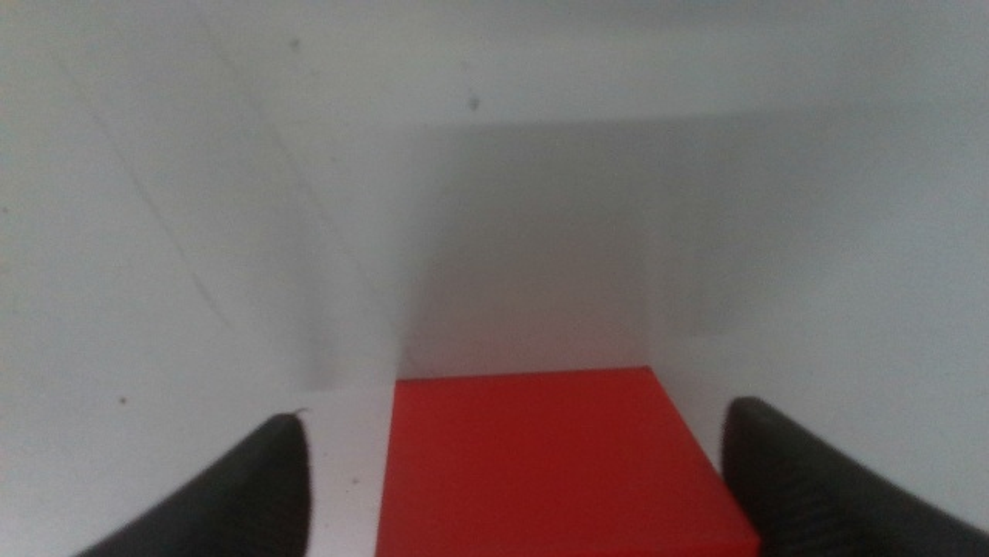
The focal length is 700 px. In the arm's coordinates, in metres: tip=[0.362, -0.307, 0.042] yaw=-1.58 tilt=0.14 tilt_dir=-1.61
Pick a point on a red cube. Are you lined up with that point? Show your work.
Red cube: pixel (557, 466)
Where the gripper would land: (517, 461)
Gap right in the picture ≈ 0.006 m
Gap up in the picture ≈ 0.002 m
Picture right, in the arm's axes = (cos(yaw), sin(yaw)) = (cos(-1.58), sin(-1.58)) = (-0.009, -1.000)
Picture up, in the arm's axes = (-sin(yaw), cos(yaw)) = (1.000, -0.009)
Move = gap right · picture right + gap up · picture up = 0.006 · (-0.009, -1.000) + 0.002 · (1.000, -0.009) = (0.002, -0.006) m
Goal = tip + move = (0.362, -0.307) + (0.002, -0.006) = (0.364, -0.313) m
Length of the move = √(0.002² + (-0.006)²) = 0.006 m
Lined up (within 0.02 m)? 0.006 < 0.02, so yes
